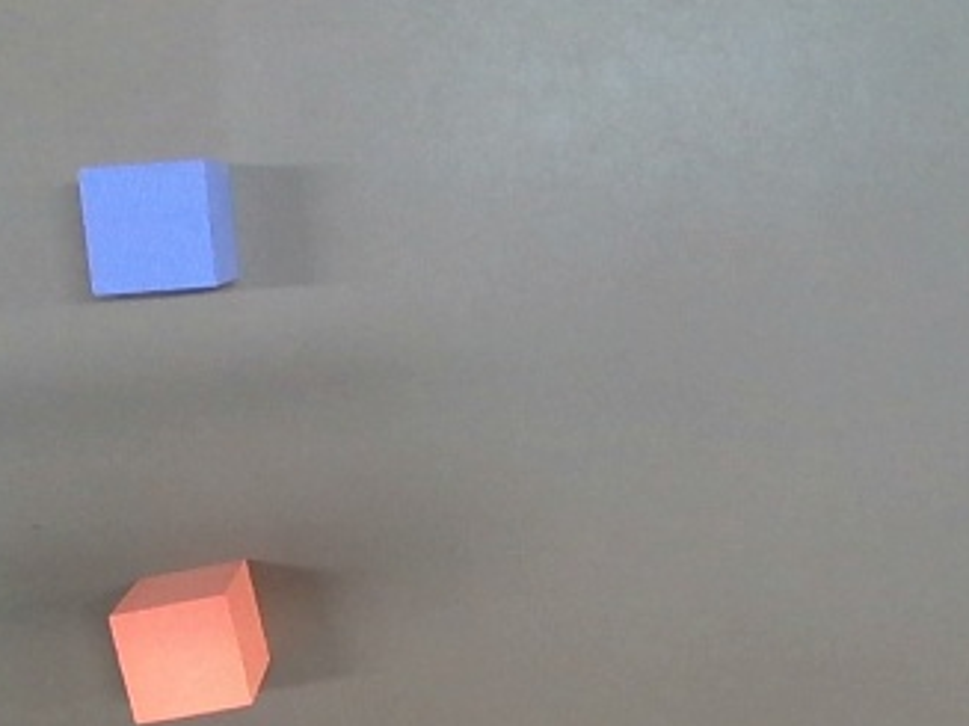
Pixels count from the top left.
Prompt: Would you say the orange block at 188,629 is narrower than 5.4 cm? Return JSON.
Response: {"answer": false}

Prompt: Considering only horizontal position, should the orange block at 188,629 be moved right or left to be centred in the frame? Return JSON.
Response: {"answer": "right"}

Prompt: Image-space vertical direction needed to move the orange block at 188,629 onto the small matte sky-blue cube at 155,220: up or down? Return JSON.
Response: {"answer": "up"}

